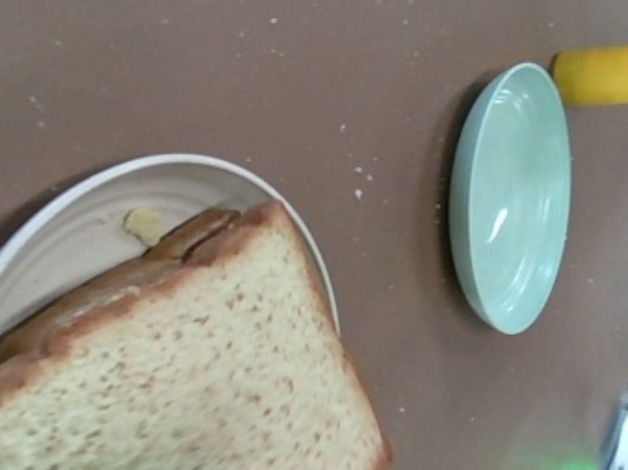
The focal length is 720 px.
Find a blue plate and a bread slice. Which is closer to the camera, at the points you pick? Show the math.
Blue plate: pixel (510, 190), depth ≈ 55.5 cm
Bread slice: pixel (183, 428), depth ≈ 23.6 cm
Depths: 23.6 < 55.5
Closer: bread slice
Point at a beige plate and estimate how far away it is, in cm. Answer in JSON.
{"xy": [75, 238], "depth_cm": 24.8}
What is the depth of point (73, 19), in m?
0.246
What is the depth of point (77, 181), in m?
0.255
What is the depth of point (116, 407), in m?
0.222
